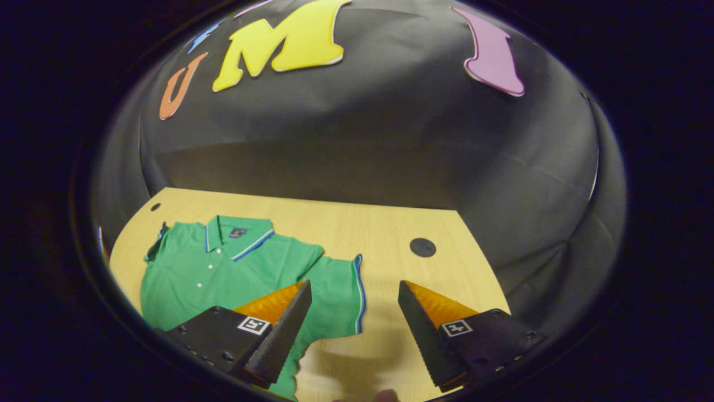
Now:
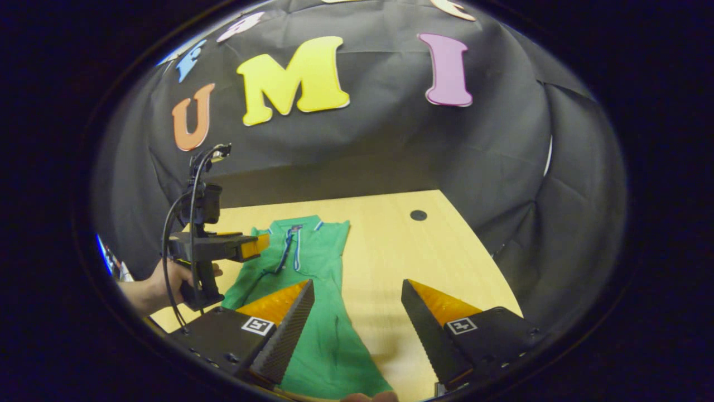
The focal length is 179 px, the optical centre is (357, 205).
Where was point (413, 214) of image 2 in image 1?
[416, 243]
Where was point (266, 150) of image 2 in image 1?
[225, 121]
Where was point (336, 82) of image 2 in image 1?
[329, 35]
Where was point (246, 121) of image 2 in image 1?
[215, 86]
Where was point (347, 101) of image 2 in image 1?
[339, 56]
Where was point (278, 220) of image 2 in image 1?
[221, 216]
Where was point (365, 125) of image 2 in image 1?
[360, 91]
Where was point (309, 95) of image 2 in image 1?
[290, 50]
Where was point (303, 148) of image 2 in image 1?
[265, 120]
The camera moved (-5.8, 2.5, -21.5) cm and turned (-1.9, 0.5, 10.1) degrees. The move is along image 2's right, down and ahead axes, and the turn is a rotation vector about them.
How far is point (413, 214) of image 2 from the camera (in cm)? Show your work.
Same point in image 1: (416, 243)
Lens distortion: too large to triangulate
Depth ≈ 54.4 cm
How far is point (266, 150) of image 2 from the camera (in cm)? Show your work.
Same point in image 1: (225, 121)
Lens distortion: too large to triangulate
Depth ≈ 49.2 cm
